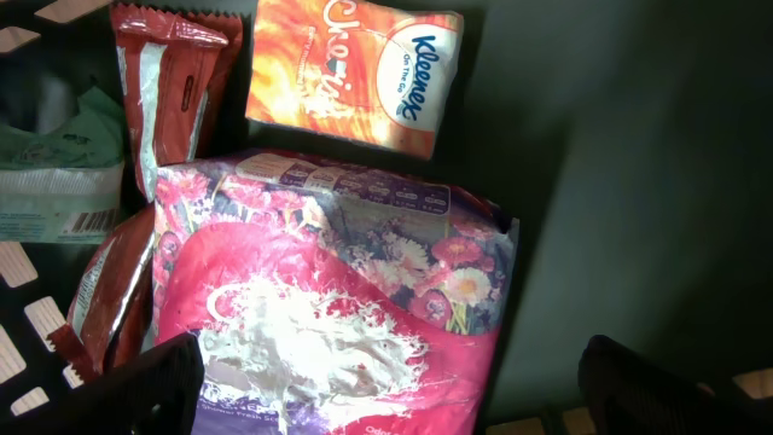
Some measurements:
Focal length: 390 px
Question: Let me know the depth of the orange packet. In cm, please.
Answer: I'd estimate 13.8 cm.

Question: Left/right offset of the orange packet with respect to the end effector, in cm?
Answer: Roughly 1.1 cm to the left for the orange packet.

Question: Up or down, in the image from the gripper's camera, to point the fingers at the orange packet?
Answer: The gripper should go up.

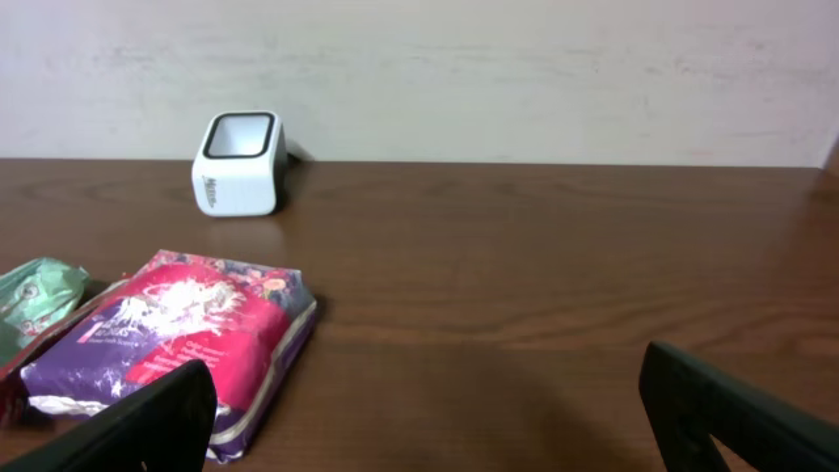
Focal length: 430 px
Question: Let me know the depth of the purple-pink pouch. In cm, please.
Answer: I'd estimate 26.1 cm.

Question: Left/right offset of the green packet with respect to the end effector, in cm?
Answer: Roughly 27.6 cm to the left for the green packet.

